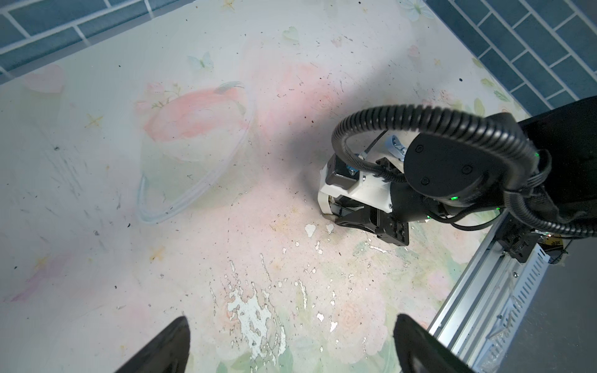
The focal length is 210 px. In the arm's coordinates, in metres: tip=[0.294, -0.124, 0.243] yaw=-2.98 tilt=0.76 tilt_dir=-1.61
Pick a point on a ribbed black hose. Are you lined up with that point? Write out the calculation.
Ribbed black hose: at (494, 134)
Where the gripper would land, going straight down: (259, 283)
Offset right in the picture ~ 0.092 m
Offset up in the picture ~ 0.079 m
Picture right, in the arm's axes = (cos(yaw), sin(yaw)) = (cos(-2.98), sin(-2.98)) = (-0.987, -0.161)
Picture up, in the arm's axes = (-sin(yaw), cos(yaw)) = (0.161, -0.987)
Move = offset right * picture right + offset up * picture up = 0.092 * (-0.987, -0.161) + 0.079 * (0.161, -0.987) = (-0.078, -0.093) m
New position = tip + move = (0.294, -0.124) + (-0.078, -0.093) = (0.216, -0.217) m
Length of the move = sqrt((-0.078)**2 + (-0.093)**2) = 0.121 m
Lined up (within 0.02 m)? 0.121 >= 0.02, so no
